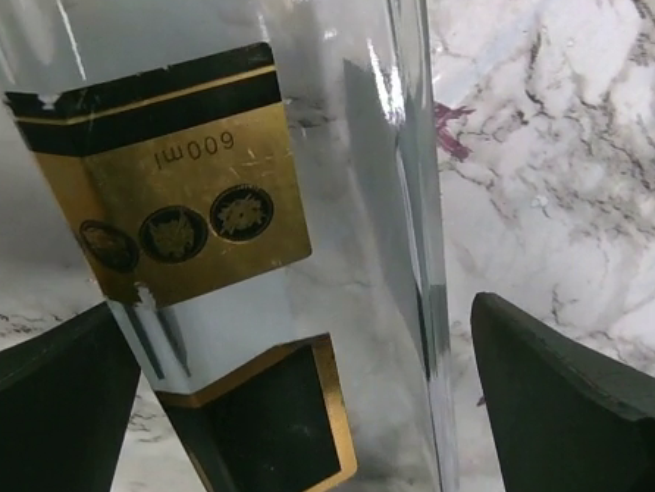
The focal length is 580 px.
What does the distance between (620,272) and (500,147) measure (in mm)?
106

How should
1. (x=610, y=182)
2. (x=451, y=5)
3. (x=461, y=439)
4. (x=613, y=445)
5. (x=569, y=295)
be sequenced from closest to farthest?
(x=613, y=445)
(x=451, y=5)
(x=610, y=182)
(x=569, y=295)
(x=461, y=439)

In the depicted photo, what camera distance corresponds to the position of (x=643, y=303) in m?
0.270

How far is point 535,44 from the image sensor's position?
0.166m

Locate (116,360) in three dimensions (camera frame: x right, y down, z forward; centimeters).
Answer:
(-4.7, 2.6, 12.9)

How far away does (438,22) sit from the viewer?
0.497 feet

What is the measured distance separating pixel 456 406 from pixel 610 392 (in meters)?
0.187

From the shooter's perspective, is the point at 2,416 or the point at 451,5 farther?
the point at 451,5

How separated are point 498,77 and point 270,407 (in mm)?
115

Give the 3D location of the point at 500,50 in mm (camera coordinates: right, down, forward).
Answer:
(50, -56, 163)

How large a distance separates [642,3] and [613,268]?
0.114m

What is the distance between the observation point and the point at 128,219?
0.084 meters

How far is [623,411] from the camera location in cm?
7.5

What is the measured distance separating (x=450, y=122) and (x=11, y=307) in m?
0.134

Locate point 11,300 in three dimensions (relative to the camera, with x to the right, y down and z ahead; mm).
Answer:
(-84, 14, 153)

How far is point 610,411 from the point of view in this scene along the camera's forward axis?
0.248ft

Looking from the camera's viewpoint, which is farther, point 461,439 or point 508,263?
point 461,439

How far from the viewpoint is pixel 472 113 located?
0.172 m

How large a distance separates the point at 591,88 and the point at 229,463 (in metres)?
0.157

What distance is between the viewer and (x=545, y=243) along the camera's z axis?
0.219m

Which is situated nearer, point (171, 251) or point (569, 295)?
point (171, 251)

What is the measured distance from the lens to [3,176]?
13.4cm

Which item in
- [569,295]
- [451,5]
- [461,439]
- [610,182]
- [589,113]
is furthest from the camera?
[461,439]
